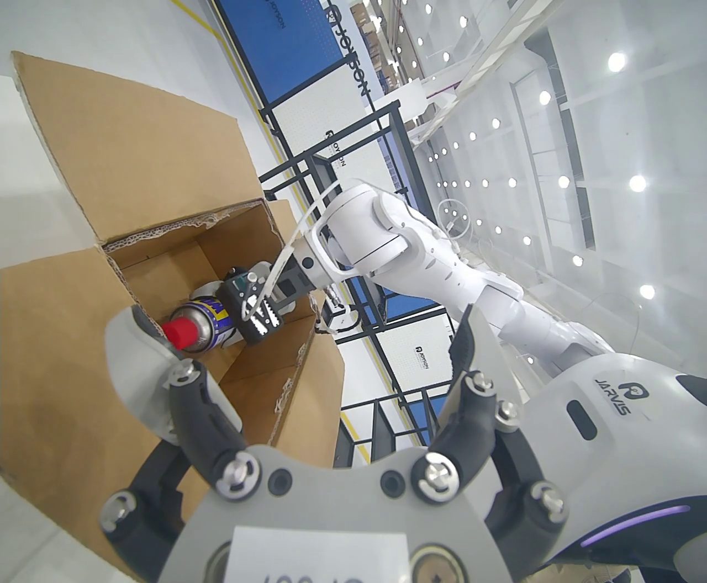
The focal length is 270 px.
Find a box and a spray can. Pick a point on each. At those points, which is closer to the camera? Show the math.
Box: pixel (158, 170), depth ≈ 21.8 cm
Spray can: pixel (200, 324), depth ≈ 30.2 cm
Comparison: 21.8 < 30.2
Answer: box
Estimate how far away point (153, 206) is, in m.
0.21
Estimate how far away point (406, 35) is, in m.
4.21
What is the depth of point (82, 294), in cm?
13.5
